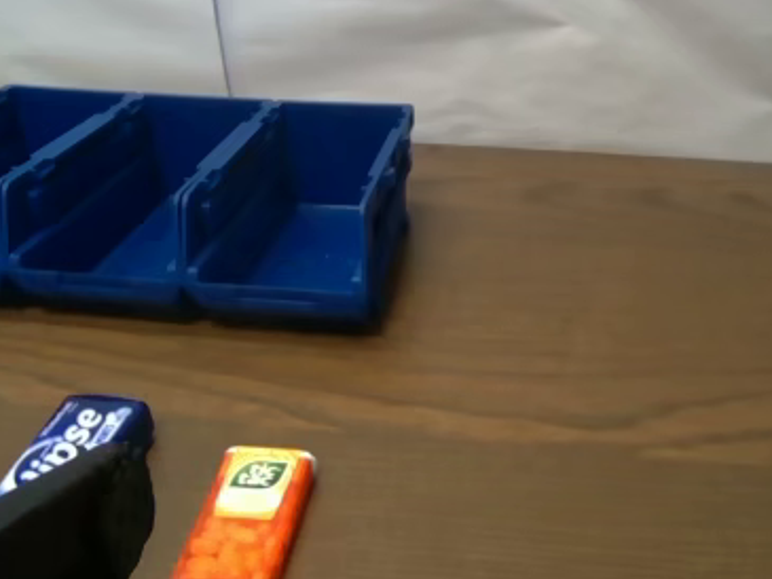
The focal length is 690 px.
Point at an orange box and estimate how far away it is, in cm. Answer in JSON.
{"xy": [231, 567], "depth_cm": 25.1}
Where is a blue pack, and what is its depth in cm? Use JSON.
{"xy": [94, 421], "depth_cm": 29.7}
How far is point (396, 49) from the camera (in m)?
0.580
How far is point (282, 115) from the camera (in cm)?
47.2
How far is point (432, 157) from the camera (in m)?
0.599
